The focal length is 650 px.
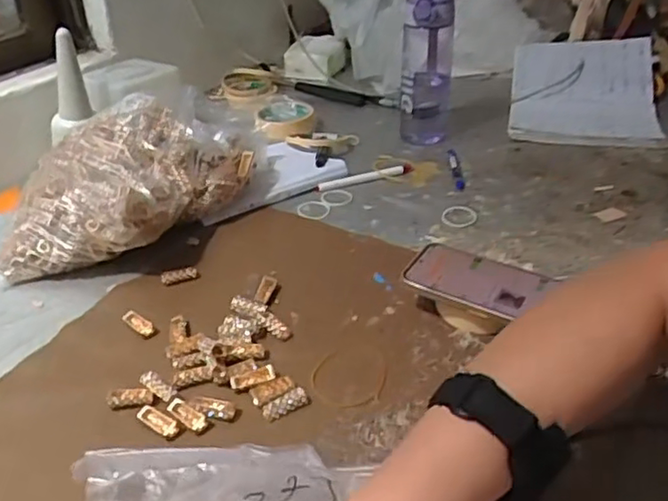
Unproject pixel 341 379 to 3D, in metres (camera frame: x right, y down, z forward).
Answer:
(0.006, 0.106, 0.536)

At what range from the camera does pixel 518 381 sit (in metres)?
0.359

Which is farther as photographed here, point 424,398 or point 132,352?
point 132,352

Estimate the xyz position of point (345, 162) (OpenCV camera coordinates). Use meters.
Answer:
(0.014, -0.116, 0.858)

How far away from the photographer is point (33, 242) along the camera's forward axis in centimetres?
65.5

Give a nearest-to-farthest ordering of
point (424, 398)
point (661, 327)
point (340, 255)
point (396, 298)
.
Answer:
point (661, 327) < point (424, 398) < point (396, 298) < point (340, 255)

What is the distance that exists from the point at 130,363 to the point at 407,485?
12.24 inches

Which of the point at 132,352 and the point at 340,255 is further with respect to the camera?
the point at 340,255

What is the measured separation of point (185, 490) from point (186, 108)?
0.510 metres

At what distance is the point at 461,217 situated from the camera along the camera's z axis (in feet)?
2.512

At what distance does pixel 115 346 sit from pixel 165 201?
0.170m

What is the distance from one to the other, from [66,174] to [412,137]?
0.509 m

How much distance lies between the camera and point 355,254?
2.311 ft

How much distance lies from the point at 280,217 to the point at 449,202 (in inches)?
8.10

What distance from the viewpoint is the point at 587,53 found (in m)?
1.082

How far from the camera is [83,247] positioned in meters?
0.648

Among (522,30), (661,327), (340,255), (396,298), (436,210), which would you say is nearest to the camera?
(661,327)

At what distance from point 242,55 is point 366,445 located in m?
0.984

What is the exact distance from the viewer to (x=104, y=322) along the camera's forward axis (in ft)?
1.977

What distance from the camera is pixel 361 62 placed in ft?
3.843

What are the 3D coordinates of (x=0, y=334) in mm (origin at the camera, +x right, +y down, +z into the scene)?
(-314, 79, 598)

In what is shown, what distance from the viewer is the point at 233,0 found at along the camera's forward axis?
116.1 cm

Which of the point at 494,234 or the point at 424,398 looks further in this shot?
the point at 494,234
